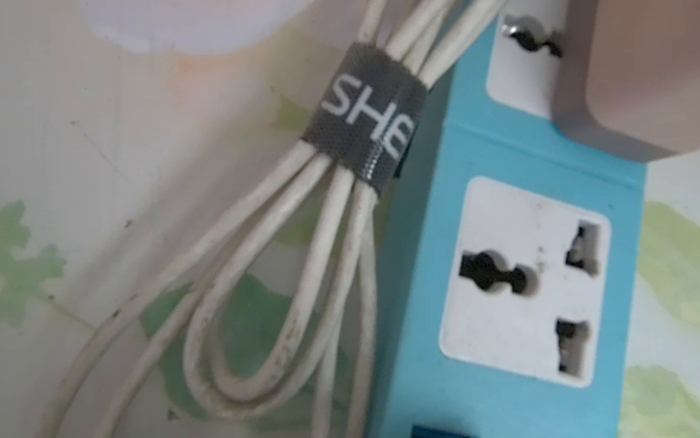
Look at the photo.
1. What's the distance from my viewpoint to the blue power strip at (521, 155) (inches)?
The image puts the blue power strip at (521, 155) at a depth of 4.2 inches.
2. What's the distance from my viewpoint to the spot at (542, 362) (inches)?
The image puts the spot at (542, 362) at a depth of 4.0 inches.
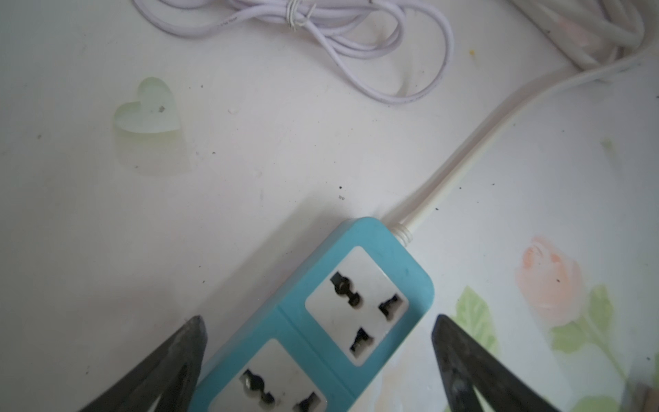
3. What's the distance from my viewpoint to the teal power strip at (357, 307) (inches)?
The image puts the teal power strip at (357, 307) at a depth of 4.0 inches.
4. What's the distance from my viewpoint to the spot at (207, 305) (inches)?
The image puts the spot at (207, 305) at a depth of 4.8 inches.
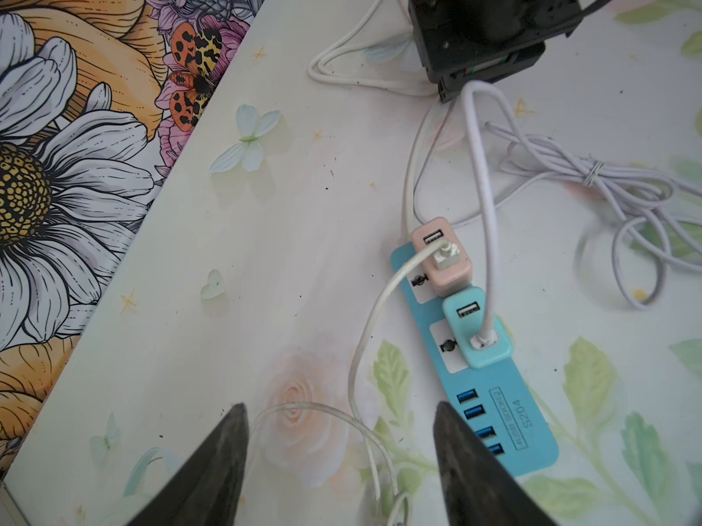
5. What's the distance from my viewpoint to the power strip at (520, 424) (inches)?
The image puts the power strip at (520, 424) at a depth of 7.5 inches.
6. What's the distance from my viewpoint to the spot at (82, 326) (inches)?
The image puts the spot at (82, 326) at a depth of 16.3 inches.
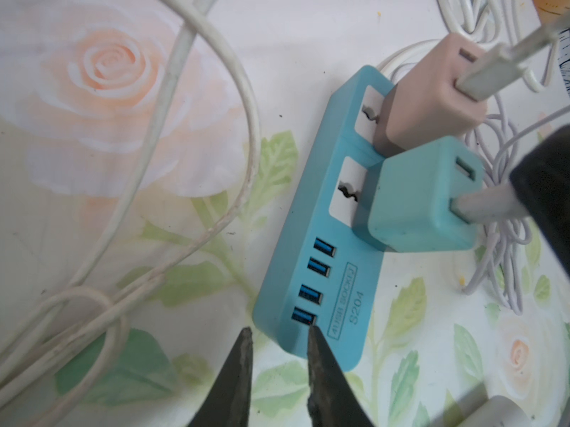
7. What's the distance from my viewpoint to the plug at (481, 204) (inches)?
The image puts the plug at (481, 204) at a depth of 3.3 inches.
8. What's the distance from my viewpoint to the strip at (314, 229) (inches)?
The image puts the strip at (314, 229) at a depth of 4.6 inches.
